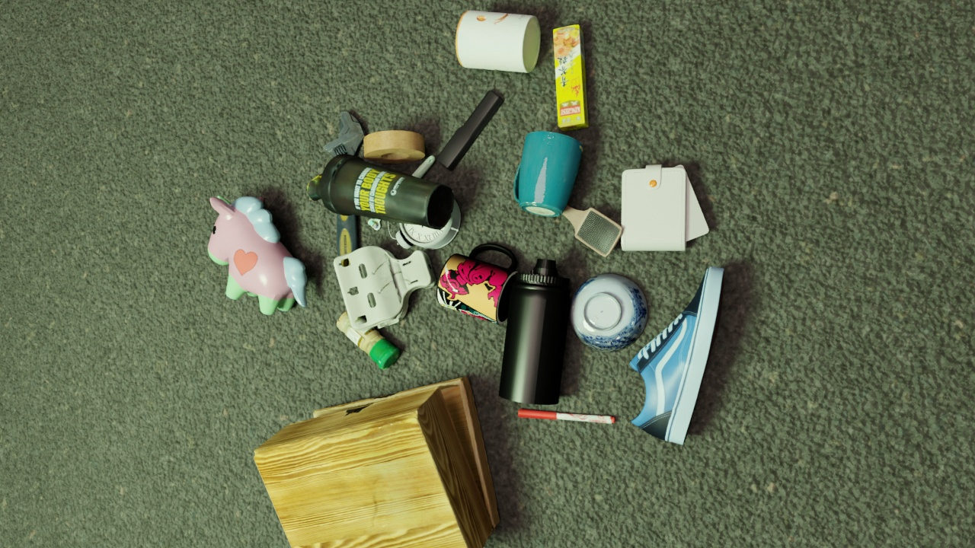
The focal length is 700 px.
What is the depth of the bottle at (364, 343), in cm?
111.4
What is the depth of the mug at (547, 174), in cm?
100.4
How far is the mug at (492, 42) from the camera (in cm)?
103.6
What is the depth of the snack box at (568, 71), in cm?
102.1
